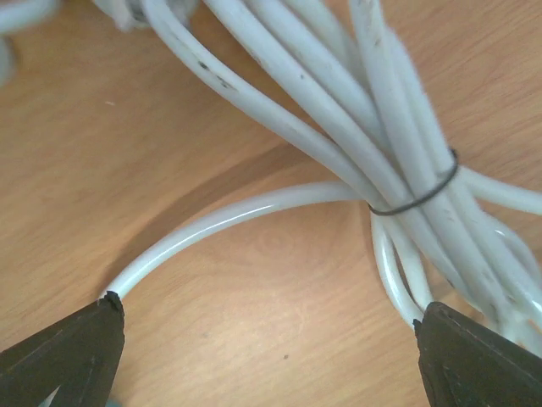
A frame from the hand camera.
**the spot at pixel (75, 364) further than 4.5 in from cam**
nope

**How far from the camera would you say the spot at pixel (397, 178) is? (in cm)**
about 9.3 cm

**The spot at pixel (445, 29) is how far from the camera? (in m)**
about 0.115 m

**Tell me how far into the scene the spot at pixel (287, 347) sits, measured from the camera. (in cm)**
about 14.2 cm

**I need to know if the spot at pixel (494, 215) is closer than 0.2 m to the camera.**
yep

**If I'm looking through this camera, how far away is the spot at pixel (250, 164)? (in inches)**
about 4.9 in

